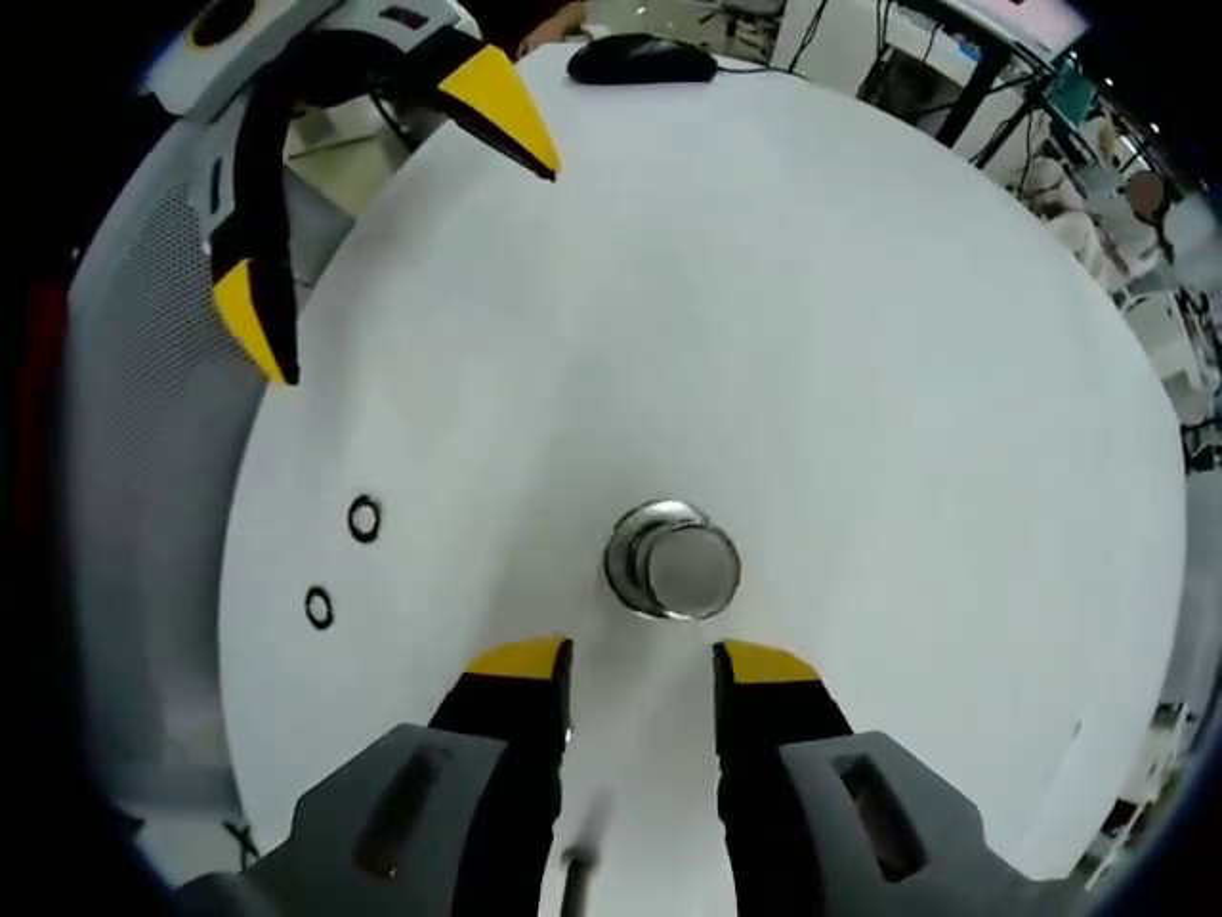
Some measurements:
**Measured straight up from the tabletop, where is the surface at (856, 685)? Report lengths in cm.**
Approximately 0.0 cm

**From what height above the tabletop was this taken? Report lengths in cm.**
Approximately 13.9 cm

